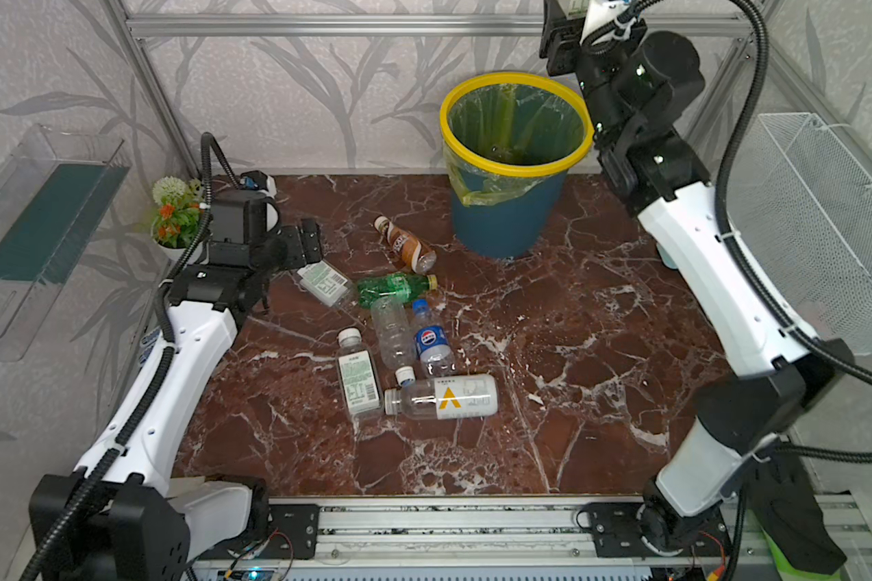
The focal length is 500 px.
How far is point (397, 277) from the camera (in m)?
1.01
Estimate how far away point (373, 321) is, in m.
0.96
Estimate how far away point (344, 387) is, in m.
0.86
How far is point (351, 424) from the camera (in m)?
0.86
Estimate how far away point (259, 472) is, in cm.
81.6
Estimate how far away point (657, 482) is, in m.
0.66
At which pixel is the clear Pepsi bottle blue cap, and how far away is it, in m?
(436, 356), 0.872 m
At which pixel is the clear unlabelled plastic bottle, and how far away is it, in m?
(392, 318), 0.928 m
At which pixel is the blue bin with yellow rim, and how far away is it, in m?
(505, 207), 0.892 m
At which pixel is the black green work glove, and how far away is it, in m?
(792, 523), 0.752 m
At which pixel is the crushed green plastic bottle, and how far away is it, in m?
(392, 286), 0.994 m
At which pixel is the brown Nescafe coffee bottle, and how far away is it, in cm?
(407, 253), 102.5 cm
